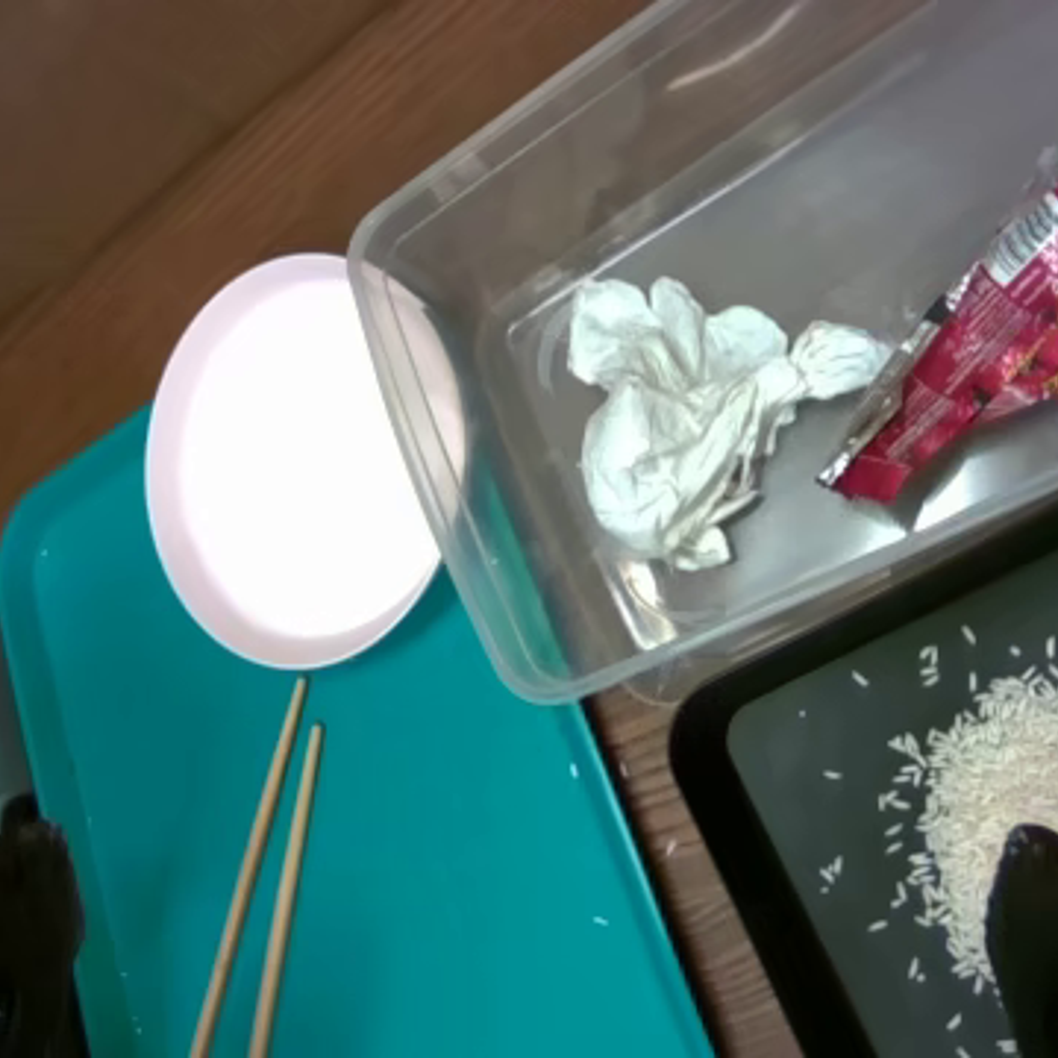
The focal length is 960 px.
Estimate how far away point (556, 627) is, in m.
0.377
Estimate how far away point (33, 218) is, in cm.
52.0
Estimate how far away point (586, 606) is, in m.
0.383
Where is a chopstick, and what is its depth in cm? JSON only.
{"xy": [286, 739], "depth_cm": 44.3}
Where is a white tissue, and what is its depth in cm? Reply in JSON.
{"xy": [703, 380], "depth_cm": 35.9}
